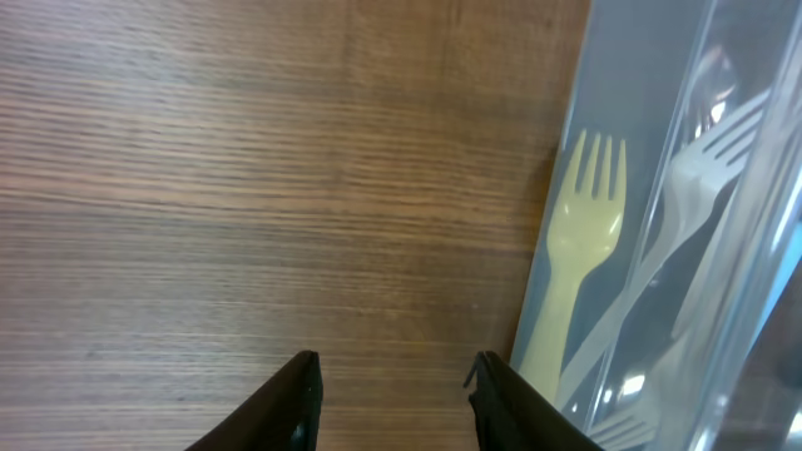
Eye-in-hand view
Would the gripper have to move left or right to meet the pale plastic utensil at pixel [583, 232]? Right, I think.
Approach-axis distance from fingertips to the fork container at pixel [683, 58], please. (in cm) Approximately 10.1 cm.
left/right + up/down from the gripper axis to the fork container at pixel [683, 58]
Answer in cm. Move the gripper 11.2 cm right and 6.2 cm up.
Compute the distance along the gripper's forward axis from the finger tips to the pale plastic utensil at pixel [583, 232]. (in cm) 8.4 cm.
